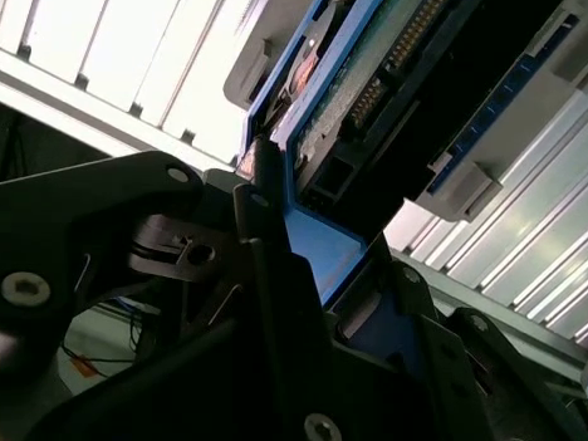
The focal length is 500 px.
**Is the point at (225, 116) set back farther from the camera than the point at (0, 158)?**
no

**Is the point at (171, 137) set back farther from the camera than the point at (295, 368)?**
yes

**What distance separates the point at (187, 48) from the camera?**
323 mm

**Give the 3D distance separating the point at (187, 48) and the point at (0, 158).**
1078 mm

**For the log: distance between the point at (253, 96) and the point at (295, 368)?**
281 mm

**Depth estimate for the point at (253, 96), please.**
333 mm

